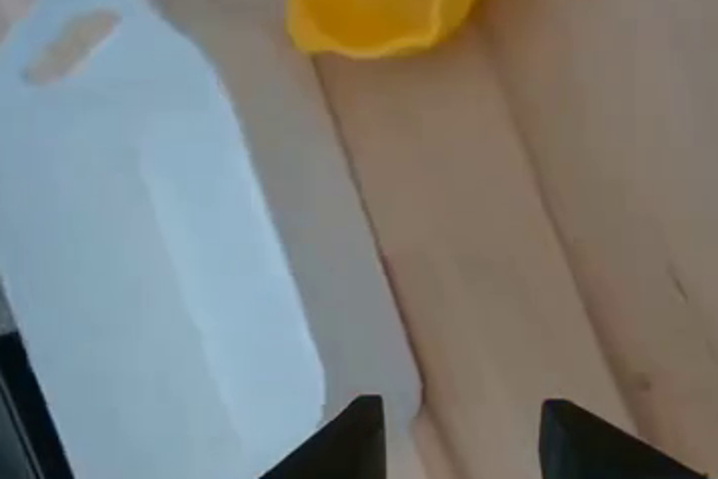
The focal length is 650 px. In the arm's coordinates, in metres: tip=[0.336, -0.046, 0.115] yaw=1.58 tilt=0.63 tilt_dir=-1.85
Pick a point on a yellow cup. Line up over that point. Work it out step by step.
Yellow cup: pixel (379, 5)
Going straight down, the gripper lands at: (662, 329)
Error right in the image ≈ -0.089 m
Error up in the image ≈ 0.104 m
Image right, in the arm's axes = (cos(yaw), sin(yaw)) = (cos(1.58), sin(1.58)) = (-0.009, 1.000)
Image up, in the arm's axes = (-sin(yaw), cos(yaw)) = (-1.000, -0.009)
Move = error right × image right + error up × image up = -0.089 × (-0.009, 1.000) + 0.104 × (-1.000, -0.009) = (-0.103, -0.090) m
Goal = tip + move = (0.336, -0.046) + (-0.103, -0.090) = (0.233, -0.136) m
Distance to move = √((-0.103)² + (-0.090)²) = 0.137 m
Lined up before the move (within 0.02 m)? 0.137 ≥ 0.02, so no
